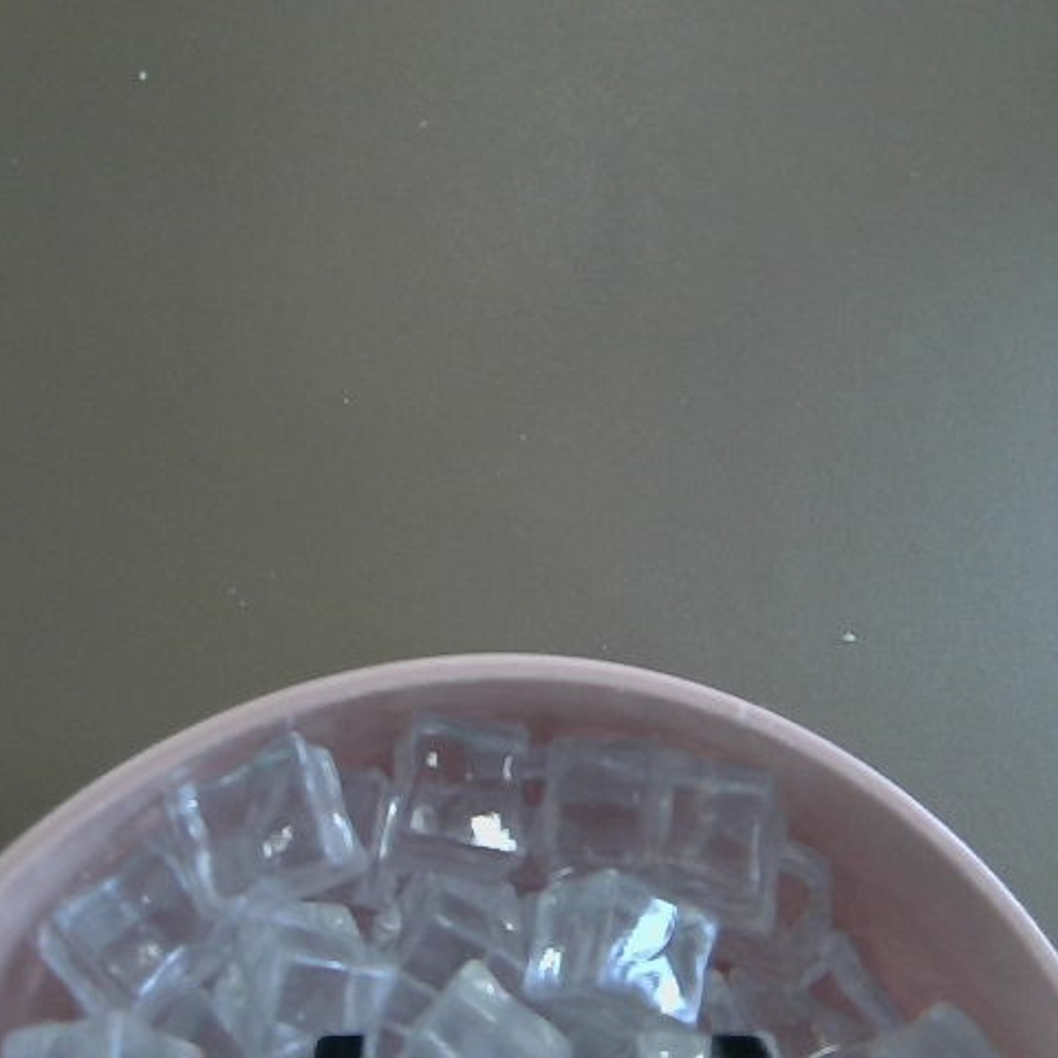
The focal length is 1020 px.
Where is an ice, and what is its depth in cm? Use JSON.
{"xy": [611, 946], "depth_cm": 17.2}
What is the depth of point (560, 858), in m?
0.182
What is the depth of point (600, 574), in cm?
25.5
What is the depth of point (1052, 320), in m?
0.280
